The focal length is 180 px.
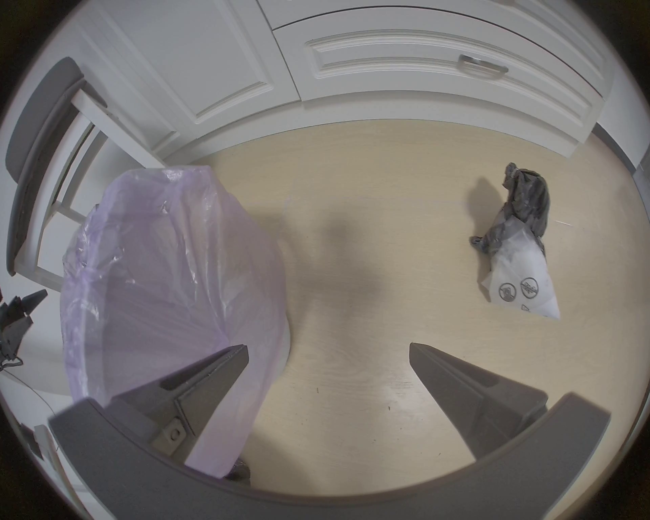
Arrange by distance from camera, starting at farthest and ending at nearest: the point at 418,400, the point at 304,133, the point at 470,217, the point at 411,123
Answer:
1. the point at 304,133
2. the point at 411,123
3. the point at 470,217
4. the point at 418,400

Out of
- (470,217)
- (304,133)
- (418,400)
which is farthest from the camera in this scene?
(304,133)

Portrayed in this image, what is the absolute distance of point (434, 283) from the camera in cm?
22.1

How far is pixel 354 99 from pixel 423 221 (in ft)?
1.074

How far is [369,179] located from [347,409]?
0.374 m

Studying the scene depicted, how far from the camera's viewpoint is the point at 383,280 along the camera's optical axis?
0.796ft

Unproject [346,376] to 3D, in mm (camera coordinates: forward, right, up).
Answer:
(212, 30, -159)

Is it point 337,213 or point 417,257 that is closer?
point 417,257

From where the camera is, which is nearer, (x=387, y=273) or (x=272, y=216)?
(x=387, y=273)

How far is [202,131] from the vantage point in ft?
1.362

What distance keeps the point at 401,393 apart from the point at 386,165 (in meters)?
0.380

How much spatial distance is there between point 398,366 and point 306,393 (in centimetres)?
13.6

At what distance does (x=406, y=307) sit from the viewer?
0.727 ft

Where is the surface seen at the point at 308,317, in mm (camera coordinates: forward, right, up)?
(254, -24, -85)

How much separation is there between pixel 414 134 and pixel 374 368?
0.462 m

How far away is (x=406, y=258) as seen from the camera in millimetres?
243

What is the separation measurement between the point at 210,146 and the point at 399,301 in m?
0.744

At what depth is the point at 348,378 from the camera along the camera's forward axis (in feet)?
0.692

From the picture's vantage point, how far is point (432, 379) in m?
0.067

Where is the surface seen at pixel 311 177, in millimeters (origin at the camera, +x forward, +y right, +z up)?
(343, -27, 171)

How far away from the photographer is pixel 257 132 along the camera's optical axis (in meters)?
0.441

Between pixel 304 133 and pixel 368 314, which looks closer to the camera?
pixel 368 314

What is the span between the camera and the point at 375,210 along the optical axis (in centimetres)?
28.0
